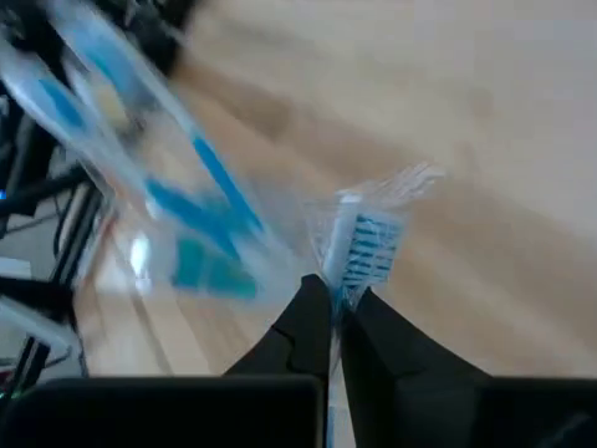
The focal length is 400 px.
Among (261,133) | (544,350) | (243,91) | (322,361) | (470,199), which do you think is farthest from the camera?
(243,91)

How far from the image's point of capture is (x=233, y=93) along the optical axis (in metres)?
0.400

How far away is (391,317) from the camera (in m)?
0.079

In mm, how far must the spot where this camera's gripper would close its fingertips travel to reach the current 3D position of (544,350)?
111

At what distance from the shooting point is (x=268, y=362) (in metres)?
0.062

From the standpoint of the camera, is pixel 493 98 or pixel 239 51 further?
pixel 239 51

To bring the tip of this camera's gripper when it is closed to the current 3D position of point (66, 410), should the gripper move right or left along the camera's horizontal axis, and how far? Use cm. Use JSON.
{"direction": "left", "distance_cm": 2.9}

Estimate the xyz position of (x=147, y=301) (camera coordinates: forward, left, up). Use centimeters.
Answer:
(43.7, 16.6, -8.5)

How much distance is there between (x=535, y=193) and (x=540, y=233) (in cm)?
1.8

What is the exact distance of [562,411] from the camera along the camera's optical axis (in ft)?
0.111

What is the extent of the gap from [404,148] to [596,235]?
0.106 m

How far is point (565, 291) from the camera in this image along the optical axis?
0.534 feet

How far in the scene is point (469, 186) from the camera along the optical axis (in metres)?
0.202

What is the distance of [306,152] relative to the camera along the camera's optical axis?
299mm

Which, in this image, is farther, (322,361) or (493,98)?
(493,98)

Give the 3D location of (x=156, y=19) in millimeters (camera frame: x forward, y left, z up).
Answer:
(510, 183, 263)

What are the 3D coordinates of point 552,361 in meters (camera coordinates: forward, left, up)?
(0.161, -0.102, -0.055)

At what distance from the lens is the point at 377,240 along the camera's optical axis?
0.332 feet

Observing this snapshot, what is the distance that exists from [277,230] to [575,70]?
20.1cm

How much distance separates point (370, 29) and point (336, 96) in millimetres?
51

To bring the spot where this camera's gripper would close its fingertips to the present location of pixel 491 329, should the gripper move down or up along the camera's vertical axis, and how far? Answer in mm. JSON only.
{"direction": "down", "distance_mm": 29}

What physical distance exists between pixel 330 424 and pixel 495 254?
0.438ft

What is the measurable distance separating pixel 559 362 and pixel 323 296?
0.126 metres

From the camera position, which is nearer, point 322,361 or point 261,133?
point 322,361

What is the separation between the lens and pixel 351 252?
100mm

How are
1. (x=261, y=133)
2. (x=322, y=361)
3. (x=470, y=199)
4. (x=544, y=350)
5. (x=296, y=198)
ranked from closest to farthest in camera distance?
1. (x=322, y=361)
2. (x=544, y=350)
3. (x=470, y=199)
4. (x=296, y=198)
5. (x=261, y=133)

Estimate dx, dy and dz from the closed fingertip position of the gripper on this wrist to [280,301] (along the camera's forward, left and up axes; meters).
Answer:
(0.174, 0.022, -0.036)
